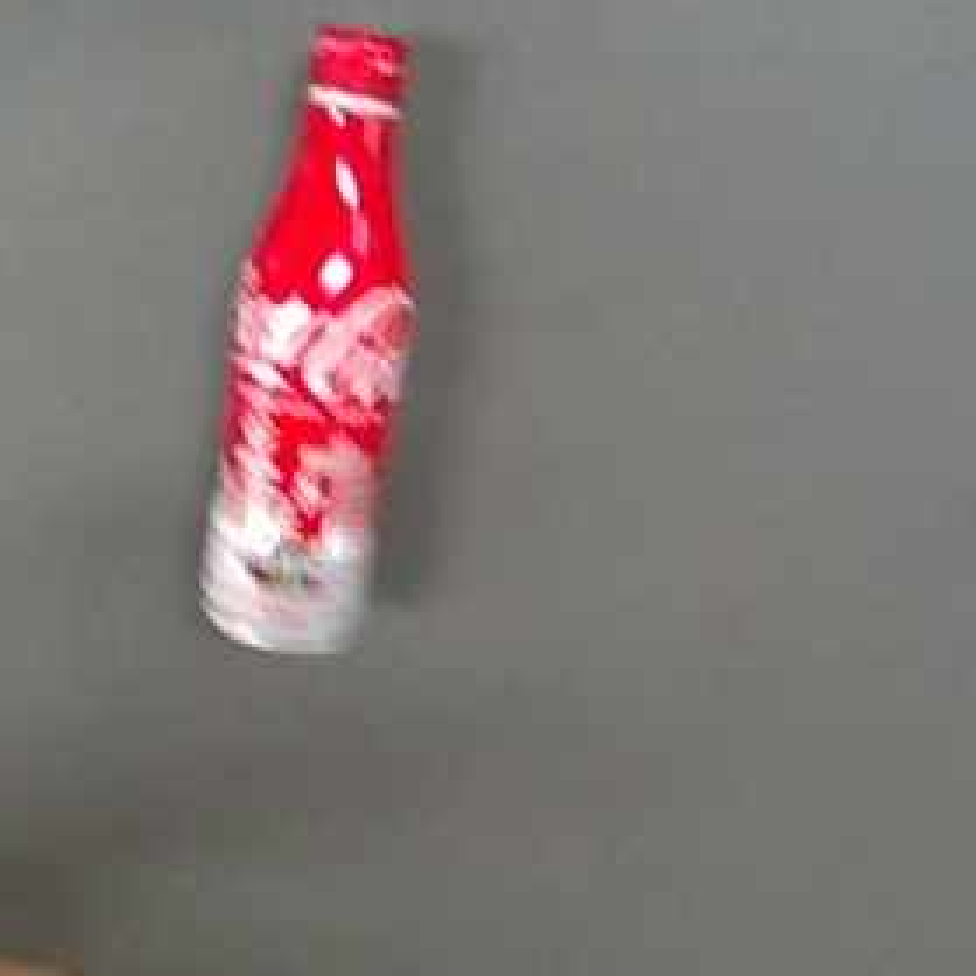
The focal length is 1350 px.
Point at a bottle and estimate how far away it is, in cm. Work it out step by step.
Position in the image: (323, 306)
Endpoints: (282, 647), (359, 33)
Span in pixels = √((359 - 282)² + (647 - 33)²) = 619 px
Physical span ≈ 18.5 cm
Depth = focal length · physical span / span in pixels = 1350 · 18.5 / 619 = 40.3 cm
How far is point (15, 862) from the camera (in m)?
0.51
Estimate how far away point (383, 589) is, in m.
0.47
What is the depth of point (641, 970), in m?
0.53
